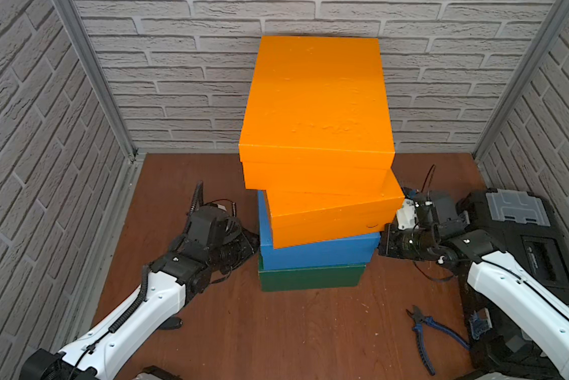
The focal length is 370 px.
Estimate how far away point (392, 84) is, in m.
1.081
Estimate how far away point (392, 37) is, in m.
0.966
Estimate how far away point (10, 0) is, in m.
0.718
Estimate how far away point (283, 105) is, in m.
0.645
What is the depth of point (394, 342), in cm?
84.9
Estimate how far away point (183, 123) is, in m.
1.186
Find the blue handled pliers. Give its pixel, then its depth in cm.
(419, 319), 87.2 cm
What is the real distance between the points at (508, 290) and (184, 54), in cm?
92.1
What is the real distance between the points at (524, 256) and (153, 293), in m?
0.759
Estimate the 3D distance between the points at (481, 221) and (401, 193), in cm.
32.4
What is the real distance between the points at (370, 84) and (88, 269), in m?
0.882
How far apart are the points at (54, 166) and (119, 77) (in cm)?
33.2
